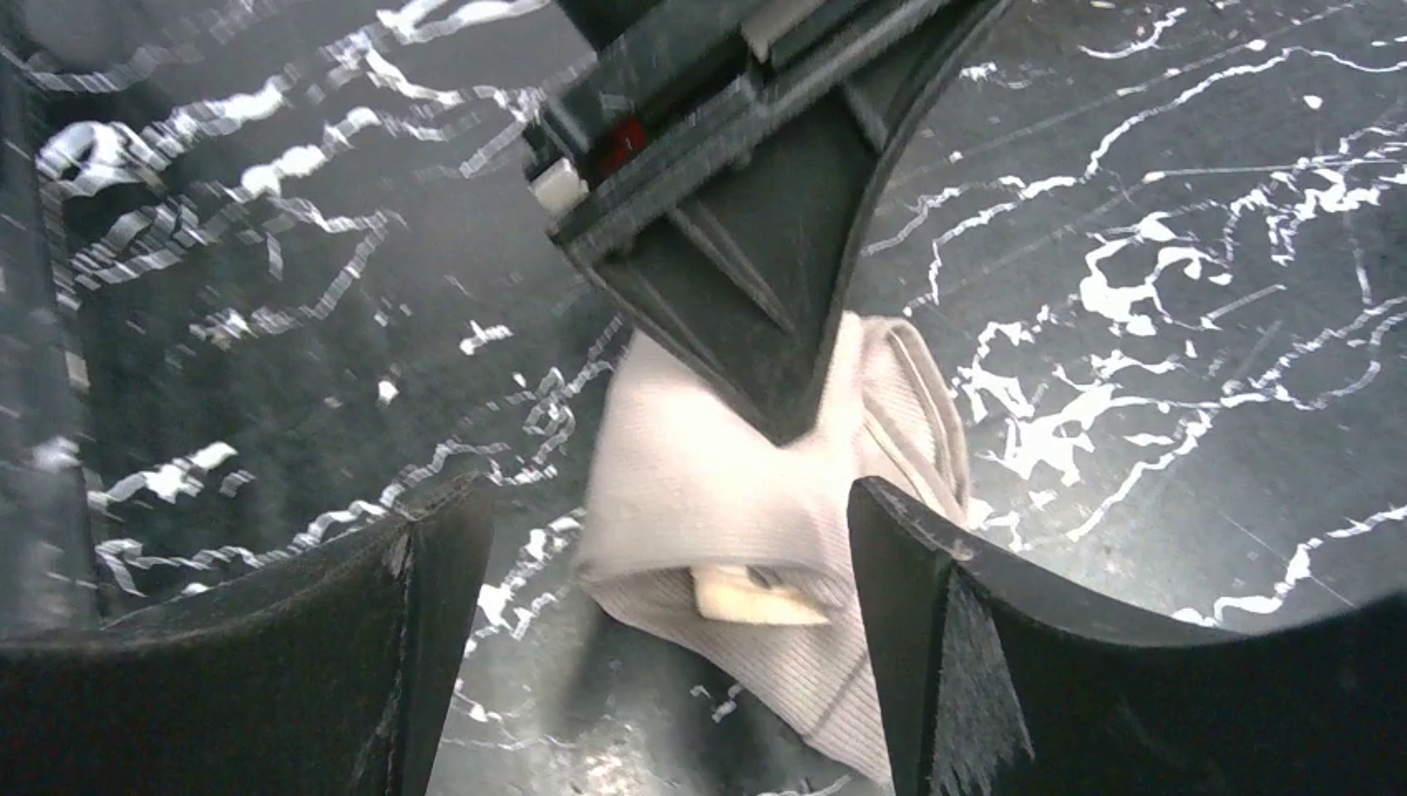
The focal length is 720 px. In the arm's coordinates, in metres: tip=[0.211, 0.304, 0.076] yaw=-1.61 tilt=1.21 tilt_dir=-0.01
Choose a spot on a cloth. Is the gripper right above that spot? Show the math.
Cloth: at (715, 538)
Where the gripper would land: (677, 511)
Offset right in the picture: about 0.008 m
Offset up in the picture: about -0.007 m
Picture right, in the arm's axes = (cos(yaw), sin(yaw)) = (cos(-1.61), sin(-1.61)) = (-0.039, -0.999)
Picture up, in the arm's axes = (-sin(yaw), cos(yaw)) = (0.999, -0.039)
Move = offset right * picture right + offset up * picture up = 0.008 * (-0.039, -0.999) + (-0.007) * (0.999, -0.039) = (-0.007, -0.008) m
Target = tip + move = (0.211, 0.304) + (-0.007, -0.008) = (0.204, 0.296) m
Distance to move = sqrt((-0.007)^2 + (-0.008)^2) = 0.011 m
Lined up (within 0.02 m)? 0.011 < 0.02, so yes
